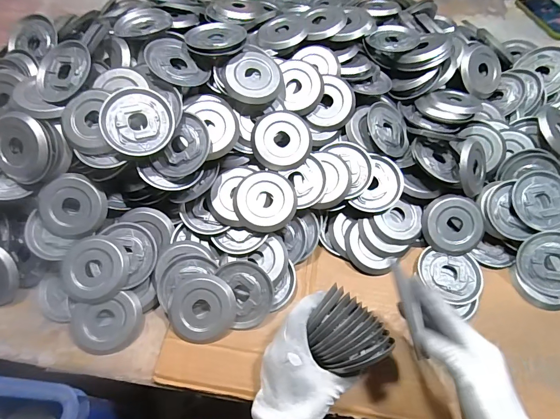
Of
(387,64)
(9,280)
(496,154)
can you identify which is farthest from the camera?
(387,64)

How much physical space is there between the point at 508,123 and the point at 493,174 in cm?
9.8

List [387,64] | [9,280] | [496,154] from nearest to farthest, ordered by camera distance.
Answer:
[9,280] < [496,154] < [387,64]

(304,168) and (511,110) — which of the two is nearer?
(304,168)

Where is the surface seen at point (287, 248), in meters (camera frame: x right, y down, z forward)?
(0.010, 0.055, 0.475)

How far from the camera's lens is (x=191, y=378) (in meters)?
0.404

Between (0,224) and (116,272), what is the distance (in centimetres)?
17.7

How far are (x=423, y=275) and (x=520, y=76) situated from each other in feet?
1.268

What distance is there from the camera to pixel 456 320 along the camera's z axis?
329 mm

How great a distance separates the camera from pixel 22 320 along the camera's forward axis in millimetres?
452

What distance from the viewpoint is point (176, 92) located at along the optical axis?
44.7cm

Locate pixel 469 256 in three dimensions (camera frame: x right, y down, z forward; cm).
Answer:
(27.1, 6.7, 48.4)

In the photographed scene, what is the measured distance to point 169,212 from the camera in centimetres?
47.1

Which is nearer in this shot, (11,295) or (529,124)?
(11,295)

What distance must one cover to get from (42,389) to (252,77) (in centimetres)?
45.6

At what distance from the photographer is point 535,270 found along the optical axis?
1.547 ft

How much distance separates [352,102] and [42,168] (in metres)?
0.431

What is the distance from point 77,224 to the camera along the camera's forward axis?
45.8cm

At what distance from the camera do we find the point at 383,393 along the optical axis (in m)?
0.400

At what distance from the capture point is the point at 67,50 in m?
0.456

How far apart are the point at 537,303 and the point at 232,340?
41.6 centimetres

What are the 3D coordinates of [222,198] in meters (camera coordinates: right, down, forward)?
(-0.078, -0.015, 0.463)

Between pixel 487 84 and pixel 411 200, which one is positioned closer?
pixel 411 200
